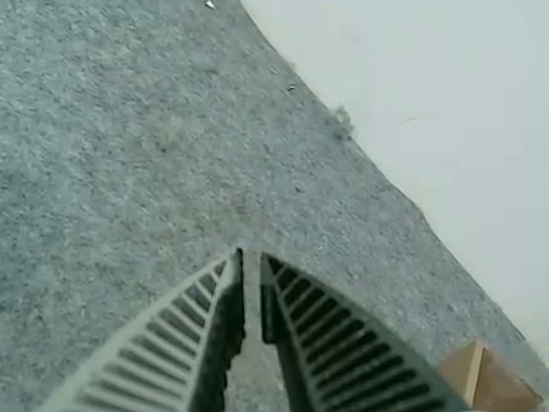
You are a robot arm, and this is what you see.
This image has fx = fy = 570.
depth to point 454,64 (inches): 18
point 37,393 distance from lens (inches): 8
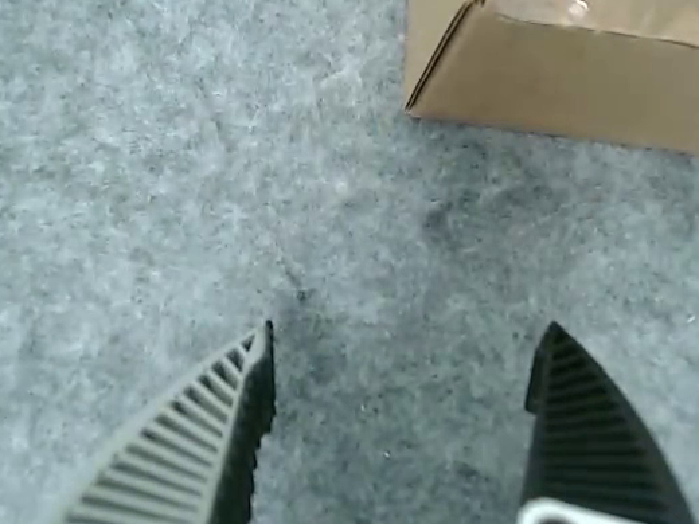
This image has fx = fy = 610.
depth to point 183,156 (inches): 6
point 160,429 distance from lens (inches): 4
